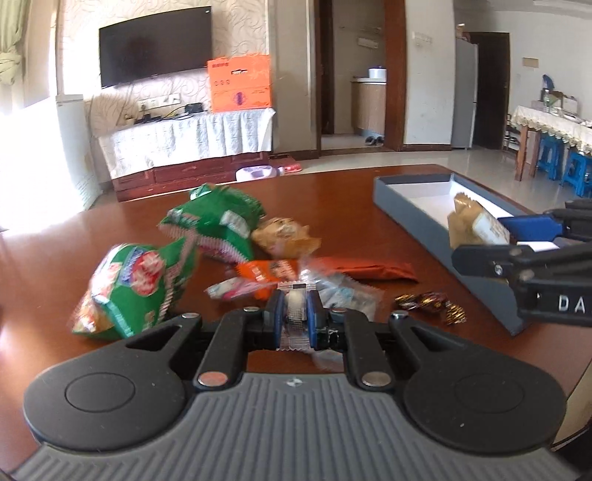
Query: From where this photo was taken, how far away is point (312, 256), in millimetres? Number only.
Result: 307
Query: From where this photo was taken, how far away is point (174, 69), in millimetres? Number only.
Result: 1755
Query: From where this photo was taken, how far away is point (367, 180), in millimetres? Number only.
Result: 526
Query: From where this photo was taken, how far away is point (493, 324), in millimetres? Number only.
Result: 197
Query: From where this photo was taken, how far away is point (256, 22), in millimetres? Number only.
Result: 1826
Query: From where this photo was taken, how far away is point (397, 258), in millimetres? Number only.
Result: 296
